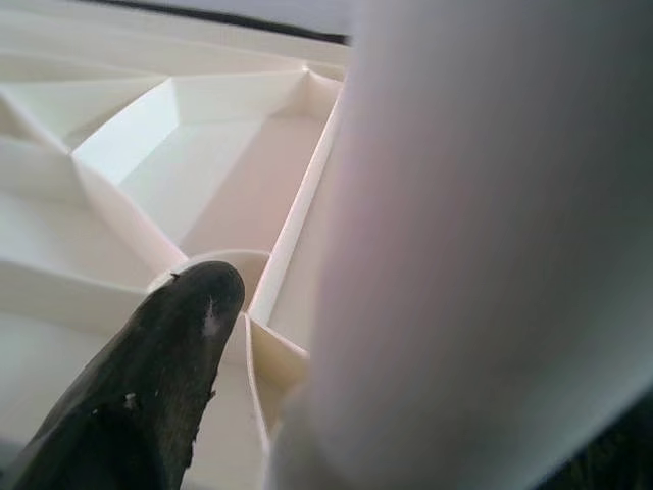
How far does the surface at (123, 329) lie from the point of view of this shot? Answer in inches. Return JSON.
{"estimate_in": 2.8}
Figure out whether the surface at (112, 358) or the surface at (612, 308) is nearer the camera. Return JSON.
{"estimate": "surface at (112, 358)"}
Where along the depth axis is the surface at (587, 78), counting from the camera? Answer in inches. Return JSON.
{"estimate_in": 4.2}
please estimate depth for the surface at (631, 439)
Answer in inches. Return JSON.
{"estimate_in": 2.4}
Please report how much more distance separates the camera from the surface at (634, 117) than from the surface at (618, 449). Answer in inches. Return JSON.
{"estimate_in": 1.5}
